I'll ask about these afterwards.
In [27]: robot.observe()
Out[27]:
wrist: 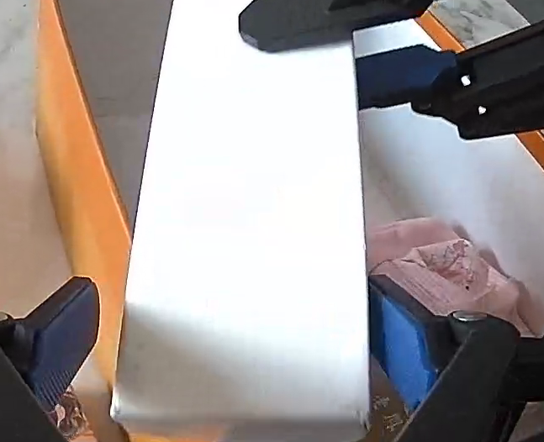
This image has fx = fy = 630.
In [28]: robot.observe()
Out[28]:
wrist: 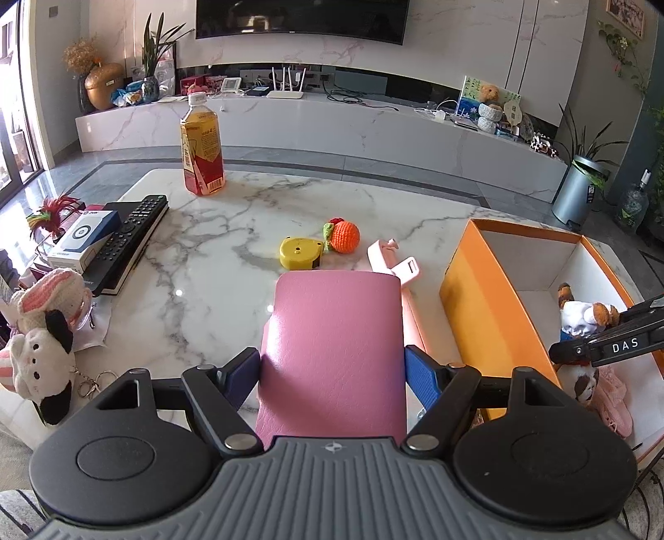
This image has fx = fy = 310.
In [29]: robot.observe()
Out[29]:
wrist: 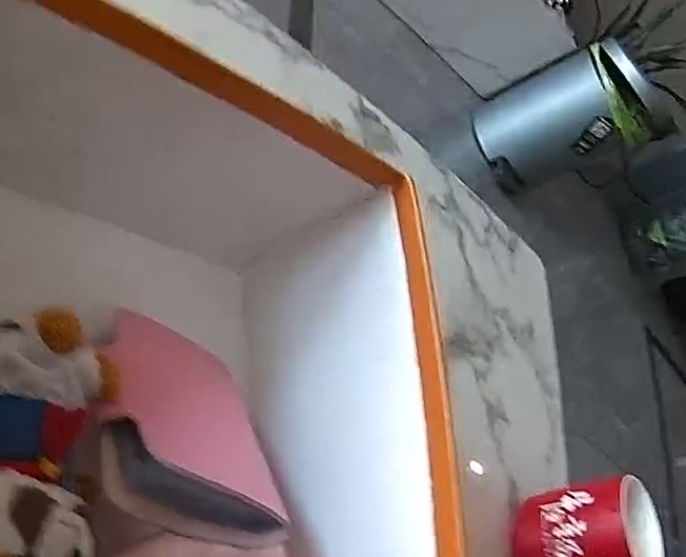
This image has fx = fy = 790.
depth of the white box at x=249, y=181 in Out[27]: 14.7 centimeters
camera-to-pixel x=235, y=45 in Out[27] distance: 17.4 centimeters
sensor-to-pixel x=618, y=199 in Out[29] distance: 264.4 centimeters
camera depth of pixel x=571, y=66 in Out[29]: 176.1 centimeters
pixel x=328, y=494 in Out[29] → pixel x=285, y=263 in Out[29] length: 11.9 centimeters
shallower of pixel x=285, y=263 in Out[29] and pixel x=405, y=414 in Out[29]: Pixel x=405, y=414 in Out[29]
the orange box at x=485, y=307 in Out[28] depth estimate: 27.3 centimeters
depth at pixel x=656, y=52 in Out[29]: 191.8 centimeters
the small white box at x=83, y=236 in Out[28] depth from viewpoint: 32.8 centimeters
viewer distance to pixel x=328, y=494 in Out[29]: 33.0 centimeters
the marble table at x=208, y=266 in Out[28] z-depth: 37.9 centimeters
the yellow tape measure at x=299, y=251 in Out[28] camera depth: 38.6 centimeters
